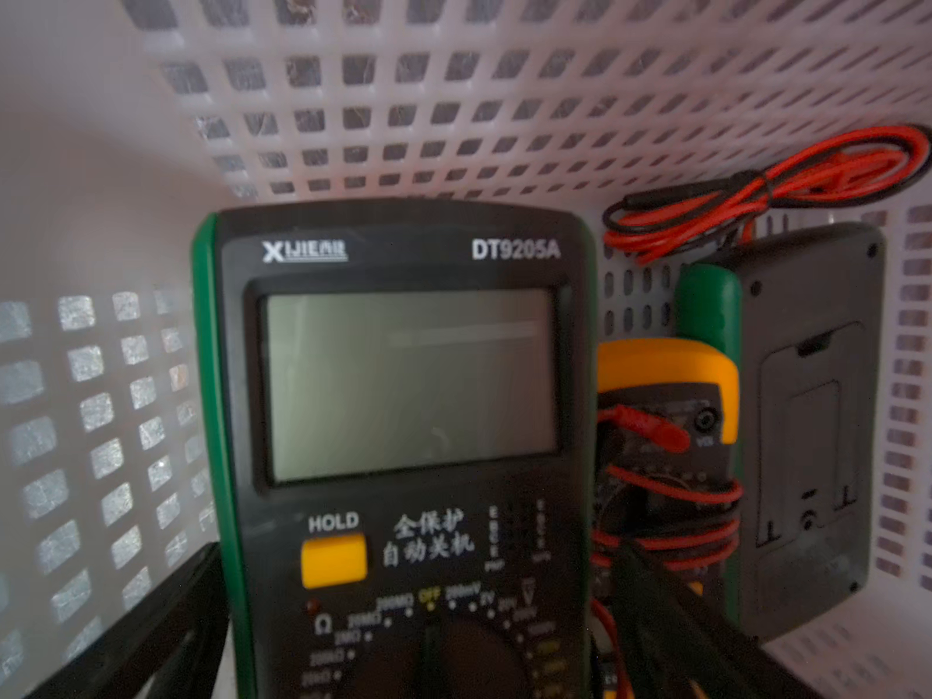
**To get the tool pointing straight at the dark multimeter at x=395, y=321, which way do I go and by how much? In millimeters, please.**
left: 5, then up: 56

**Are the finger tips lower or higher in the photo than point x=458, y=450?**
lower

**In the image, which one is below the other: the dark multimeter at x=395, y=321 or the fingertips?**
the fingertips

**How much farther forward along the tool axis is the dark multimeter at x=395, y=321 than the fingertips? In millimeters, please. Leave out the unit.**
9

